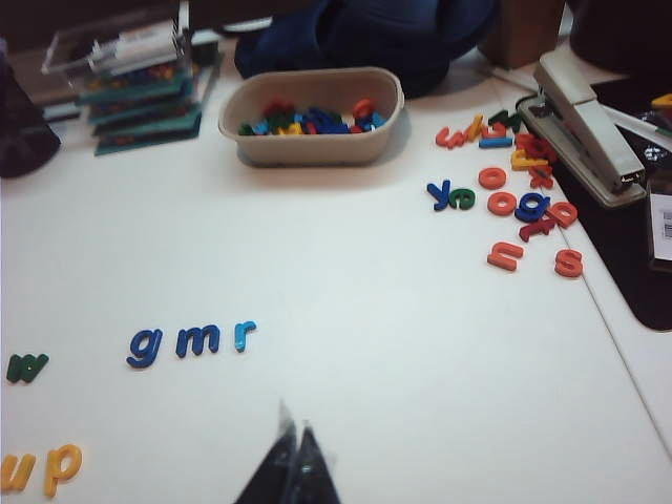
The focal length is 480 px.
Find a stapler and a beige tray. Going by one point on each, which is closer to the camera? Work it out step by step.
Stapler: at (565, 114), depth ≈ 43.7 cm
Beige tray: at (334, 89), depth ≈ 53.0 cm
Compare the depths: 43.7 < 53.0
Answer: stapler
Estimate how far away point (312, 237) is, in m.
0.442
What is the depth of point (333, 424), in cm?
33.0
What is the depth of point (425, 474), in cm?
30.1
